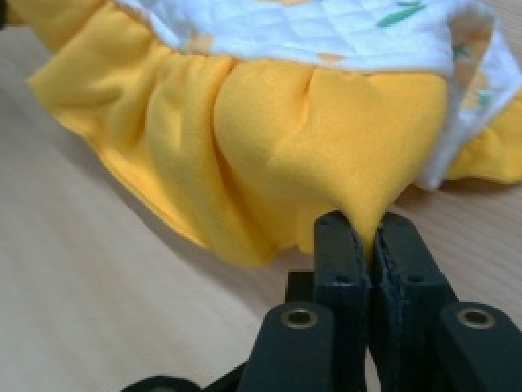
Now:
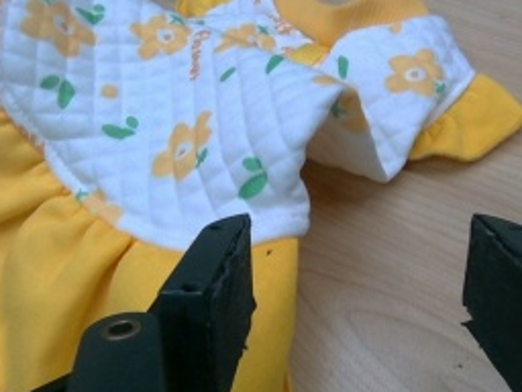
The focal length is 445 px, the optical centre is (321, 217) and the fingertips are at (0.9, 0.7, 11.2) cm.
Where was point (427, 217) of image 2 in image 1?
[459, 247]
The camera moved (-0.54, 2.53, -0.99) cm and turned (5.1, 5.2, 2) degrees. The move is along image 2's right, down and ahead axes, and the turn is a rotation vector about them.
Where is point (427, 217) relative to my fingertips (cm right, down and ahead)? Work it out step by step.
Same point in image 1: (459, 247)
Lens distortion: small
Corrected for the turn = (459, 247) rotated by (-5.1, -5.2, -2) degrees = (419, 282)
Disparity in y = 282 - 217 = 65 px
Pixels from centre = 282 - 217 = 65 px
Depth = (focal length × move down - pixels from centre × move ahead) / disparity = (445 × 2.53 - 65 × (-0.99)) / 65 = (1125.85 - (-64.35)) / 65 = 1190.2 / 65 = 18.3 cm
Right of the camera = (x - centre x) × depth / focal length = (427 - 321) × 18.3 / 445 = 4.4 cm
Down from the camera = (y - centre y) × depth / focal length = (217 - 217) × 18.3 / 445 = 0.0 cm
Offset = (right, down, depth) - fingertips = (4.4, 0.0, 18.3) - (0.9, 0.7, 11.2) = (3.5, -0.7, 7.1) cm
Between the fingers? no
